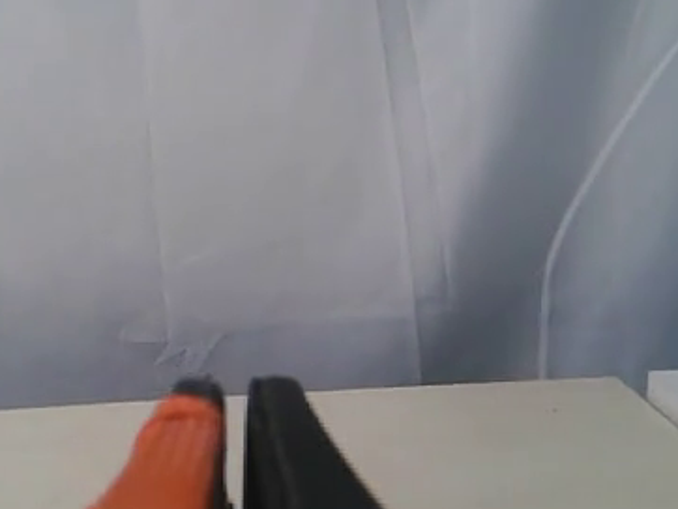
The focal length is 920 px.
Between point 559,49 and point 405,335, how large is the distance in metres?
0.28

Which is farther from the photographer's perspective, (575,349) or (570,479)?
(575,349)

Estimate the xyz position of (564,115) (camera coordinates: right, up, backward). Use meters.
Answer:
(0.188, 0.118, -0.798)

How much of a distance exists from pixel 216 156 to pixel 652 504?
40.8 cm

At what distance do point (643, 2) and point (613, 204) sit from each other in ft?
0.56

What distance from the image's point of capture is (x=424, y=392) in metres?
0.74

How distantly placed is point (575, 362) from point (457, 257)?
152 millimetres

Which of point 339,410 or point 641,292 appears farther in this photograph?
point 641,292

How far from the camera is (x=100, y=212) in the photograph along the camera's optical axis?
0.76 m

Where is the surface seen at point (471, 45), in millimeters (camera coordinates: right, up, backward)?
(108, 173, -769)

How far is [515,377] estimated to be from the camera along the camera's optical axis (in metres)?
0.87

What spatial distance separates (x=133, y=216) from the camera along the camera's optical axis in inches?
30.28

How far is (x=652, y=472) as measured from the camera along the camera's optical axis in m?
0.63

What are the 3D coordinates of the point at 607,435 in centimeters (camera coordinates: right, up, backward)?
(18.5, -12.5, -68.1)

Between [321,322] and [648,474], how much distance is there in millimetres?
297

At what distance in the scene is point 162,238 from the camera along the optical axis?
77.8cm

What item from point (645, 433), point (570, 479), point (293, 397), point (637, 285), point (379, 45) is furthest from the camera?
point (637, 285)

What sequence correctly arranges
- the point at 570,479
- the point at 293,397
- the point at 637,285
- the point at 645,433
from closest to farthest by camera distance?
the point at 293,397 → the point at 570,479 → the point at 645,433 → the point at 637,285

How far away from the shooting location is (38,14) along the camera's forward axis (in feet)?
2.33

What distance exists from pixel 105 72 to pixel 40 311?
216 millimetres

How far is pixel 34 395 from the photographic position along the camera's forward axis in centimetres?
80.3

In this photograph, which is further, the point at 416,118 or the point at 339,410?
the point at 416,118

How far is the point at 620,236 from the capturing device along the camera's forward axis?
0.84 meters
